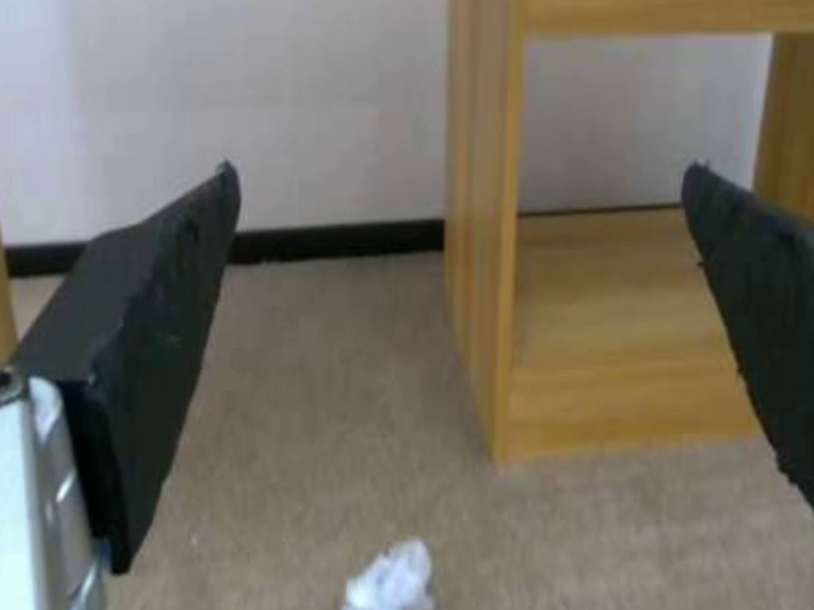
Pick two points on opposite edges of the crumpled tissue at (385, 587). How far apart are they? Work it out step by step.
True span ≈ 7.4 cm
Edges: (347, 587), (430, 587)
Span in the image = 430 − 347 = 83 px
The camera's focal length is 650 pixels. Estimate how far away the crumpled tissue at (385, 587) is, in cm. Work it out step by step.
Depth = focal length × true span ÷ span in the image = 650 × 7.4 ÷ 83 = 58.0 cm
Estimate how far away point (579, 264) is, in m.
0.960
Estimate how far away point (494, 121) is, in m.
0.701
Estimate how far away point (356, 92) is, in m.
1.119
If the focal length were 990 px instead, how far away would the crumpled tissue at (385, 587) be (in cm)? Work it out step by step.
Depth = focal length × true span ÷ span in the image = 990 × 7.4 ÷ 83 = 88.3 cm
